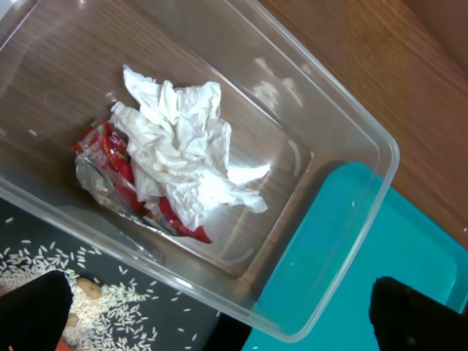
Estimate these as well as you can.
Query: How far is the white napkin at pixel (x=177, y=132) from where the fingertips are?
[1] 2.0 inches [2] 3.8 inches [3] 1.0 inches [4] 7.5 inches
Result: [4]
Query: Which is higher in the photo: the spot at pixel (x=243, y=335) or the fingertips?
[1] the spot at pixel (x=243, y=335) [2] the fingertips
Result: [2]
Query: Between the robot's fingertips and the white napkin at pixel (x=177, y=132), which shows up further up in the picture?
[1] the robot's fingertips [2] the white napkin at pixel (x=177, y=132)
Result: [2]
